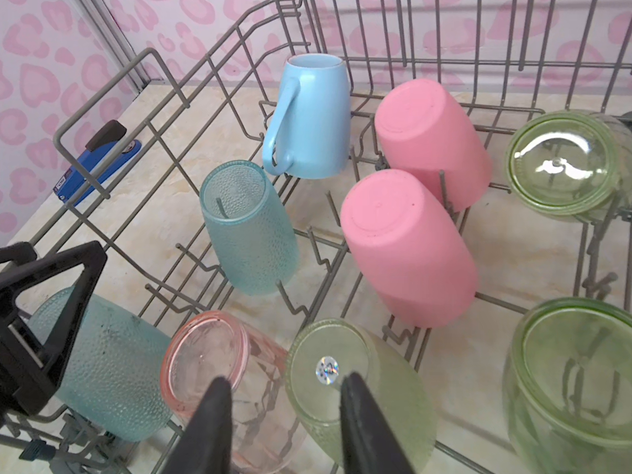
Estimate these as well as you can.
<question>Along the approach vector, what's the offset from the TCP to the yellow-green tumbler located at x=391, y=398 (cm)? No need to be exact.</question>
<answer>6 cm</answer>
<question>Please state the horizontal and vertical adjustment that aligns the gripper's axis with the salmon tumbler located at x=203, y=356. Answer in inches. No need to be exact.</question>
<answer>2 in left; 4 in down</answer>
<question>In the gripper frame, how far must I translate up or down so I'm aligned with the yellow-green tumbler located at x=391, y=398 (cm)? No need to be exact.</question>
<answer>9 cm down</answer>
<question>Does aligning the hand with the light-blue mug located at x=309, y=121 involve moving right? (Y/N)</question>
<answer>Y</answer>
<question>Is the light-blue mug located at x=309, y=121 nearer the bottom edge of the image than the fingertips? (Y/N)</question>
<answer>N</answer>
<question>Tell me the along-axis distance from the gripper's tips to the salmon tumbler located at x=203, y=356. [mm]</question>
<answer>107 mm</answer>
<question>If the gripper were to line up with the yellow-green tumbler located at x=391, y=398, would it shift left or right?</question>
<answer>right</answer>
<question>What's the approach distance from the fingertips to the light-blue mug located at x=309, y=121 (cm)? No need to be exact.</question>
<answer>29 cm</answer>
